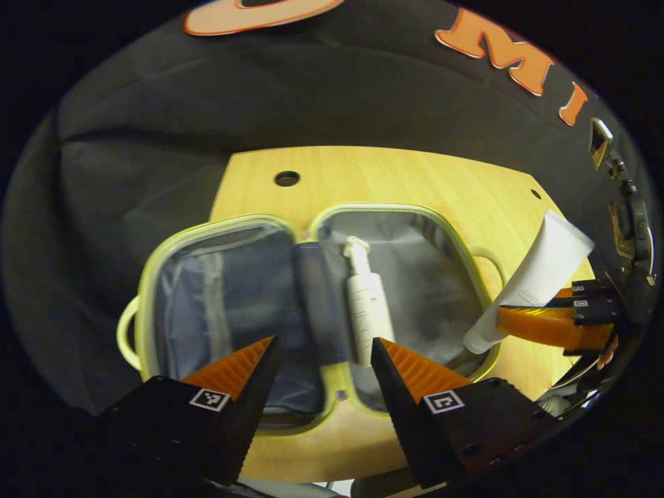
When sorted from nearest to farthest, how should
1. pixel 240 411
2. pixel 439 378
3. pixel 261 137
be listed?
pixel 240 411
pixel 439 378
pixel 261 137

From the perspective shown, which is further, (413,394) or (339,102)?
(339,102)

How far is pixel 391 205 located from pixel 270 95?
12.43 inches

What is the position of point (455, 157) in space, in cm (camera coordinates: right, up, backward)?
(35.4, 30.0, -51.3)

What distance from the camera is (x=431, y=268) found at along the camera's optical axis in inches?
11.64

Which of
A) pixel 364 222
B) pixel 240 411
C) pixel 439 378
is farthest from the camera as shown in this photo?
pixel 364 222

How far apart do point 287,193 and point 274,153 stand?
142 millimetres

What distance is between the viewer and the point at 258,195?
16.18 inches

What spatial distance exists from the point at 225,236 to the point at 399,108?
42.5cm

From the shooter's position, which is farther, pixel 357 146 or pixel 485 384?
pixel 357 146

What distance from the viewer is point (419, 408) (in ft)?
0.202

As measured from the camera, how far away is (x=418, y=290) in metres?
0.287

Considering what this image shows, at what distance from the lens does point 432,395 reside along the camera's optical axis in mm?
65

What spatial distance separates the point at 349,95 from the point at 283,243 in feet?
1.112

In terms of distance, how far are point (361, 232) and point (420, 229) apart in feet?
0.302

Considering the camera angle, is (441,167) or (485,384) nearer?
(485,384)

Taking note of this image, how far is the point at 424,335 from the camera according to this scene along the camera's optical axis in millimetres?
250

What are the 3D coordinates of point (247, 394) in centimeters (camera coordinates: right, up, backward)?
(-3.7, -7.3, -7.3)

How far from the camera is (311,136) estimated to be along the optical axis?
1.416 ft

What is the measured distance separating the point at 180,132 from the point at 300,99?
0.879 ft

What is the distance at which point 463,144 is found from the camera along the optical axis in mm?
445

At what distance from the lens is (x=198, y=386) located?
2.56 inches

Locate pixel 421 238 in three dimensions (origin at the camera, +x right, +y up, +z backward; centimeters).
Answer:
(13.7, 1.8, -31.8)
